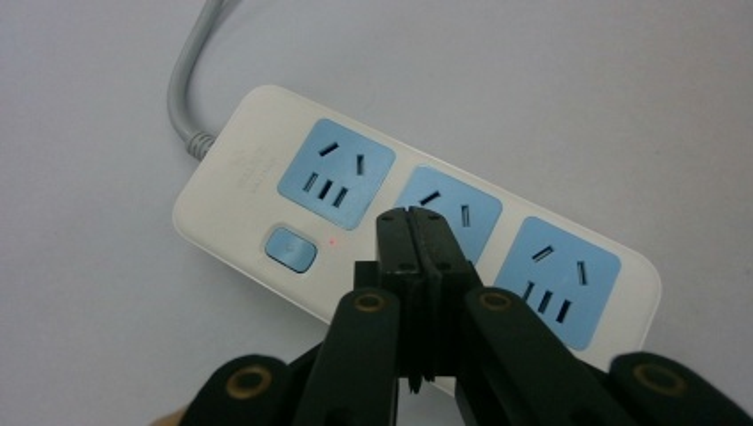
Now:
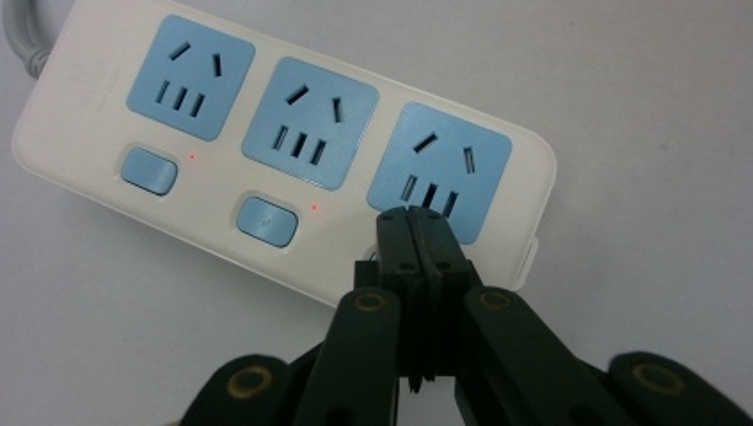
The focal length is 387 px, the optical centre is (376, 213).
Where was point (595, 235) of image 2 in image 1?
[683, 349]
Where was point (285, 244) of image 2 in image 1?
hidden
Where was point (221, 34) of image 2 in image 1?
[366, 140]
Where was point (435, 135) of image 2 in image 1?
[552, 248]
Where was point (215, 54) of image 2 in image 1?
[360, 155]
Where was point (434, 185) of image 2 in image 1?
[549, 292]
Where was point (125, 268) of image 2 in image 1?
[234, 330]
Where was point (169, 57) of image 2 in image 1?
[319, 153]
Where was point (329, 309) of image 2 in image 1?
[425, 393]
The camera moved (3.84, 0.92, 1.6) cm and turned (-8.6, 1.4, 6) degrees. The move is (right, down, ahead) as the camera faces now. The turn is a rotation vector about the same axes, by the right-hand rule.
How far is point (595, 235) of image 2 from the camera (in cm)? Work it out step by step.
In image 1: (683, 349)
Lens distortion: small
Corrected for the turn = (683, 349) rotated by (8.6, -1.4, -6) degrees = (667, 255)
Shift in x = 667 - 595 = 72 px
Pixels from centre = 667 - 376 = 291 px
Depth = (focal length × move right - pixels from centre × move ahead) / shift = (387 × 3.84 - 291 × 1.6) / 72 = (1486.08 - 465.6) / 72 = 1020.48 / 72 = 14.2 cm
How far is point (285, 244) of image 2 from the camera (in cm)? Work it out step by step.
In image 1: hidden, so can't triangulate
Estimated depth ≈ 11.5 cm
